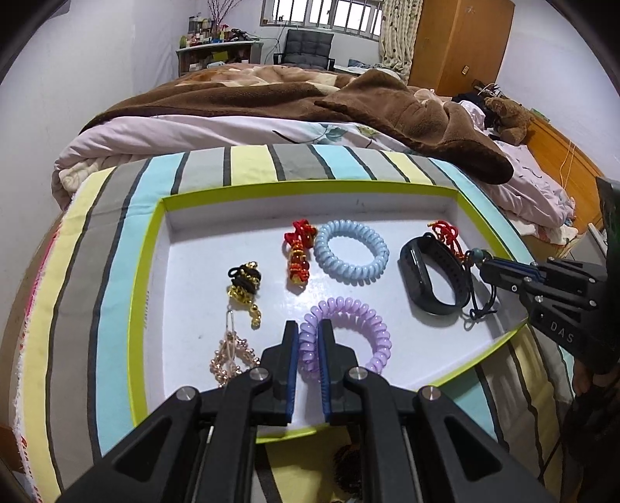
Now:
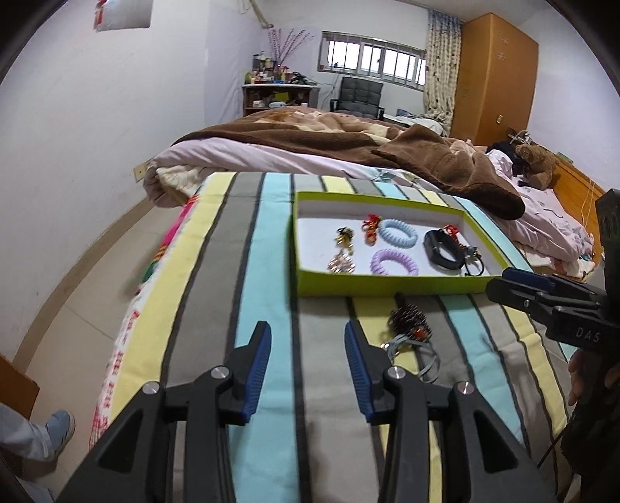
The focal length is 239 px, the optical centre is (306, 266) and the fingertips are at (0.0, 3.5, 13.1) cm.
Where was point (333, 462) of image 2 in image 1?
out of view
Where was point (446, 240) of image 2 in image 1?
[437, 251]
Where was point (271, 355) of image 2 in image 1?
out of view
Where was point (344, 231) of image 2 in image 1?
[241, 274]
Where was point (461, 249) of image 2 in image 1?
[463, 266]
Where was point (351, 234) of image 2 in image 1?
[256, 278]
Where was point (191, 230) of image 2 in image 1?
[45, 294]
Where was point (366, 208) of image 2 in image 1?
[297, 202]
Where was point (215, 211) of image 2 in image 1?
[71, 249]
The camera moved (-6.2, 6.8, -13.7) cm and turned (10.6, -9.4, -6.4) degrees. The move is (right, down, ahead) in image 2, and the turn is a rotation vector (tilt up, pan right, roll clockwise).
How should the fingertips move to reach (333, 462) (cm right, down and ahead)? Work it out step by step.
Match in image 1: out of view, so can't triangulate
Estimated depth ≈ 11.5 cm
Right of the camera ≈ 1.8 cm
Down from the camera ≈ 12.8 cm
Offset = (right, down, depth) − fingertips = (1.8, 12.8, 11.5) − (0.0, 3.5, 13.1) = (1.8, 9.3, -1.6) cm
Between the fingers? no
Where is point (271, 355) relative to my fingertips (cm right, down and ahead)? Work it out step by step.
Match in image 1: out of view, so can't triangulate
Estimated depth ≈ 17.1 cm
Right of the camera ≈ -2.6 cm
Down from the camera ≈ 6.8 cm
Offset = (right, down, depth) − fingertips = (-2.6, 6.8, 17.1) − (0.0, 3.5, 13.1) = (-2.6, 3.3, 4.0) cm
Between the fingers? no
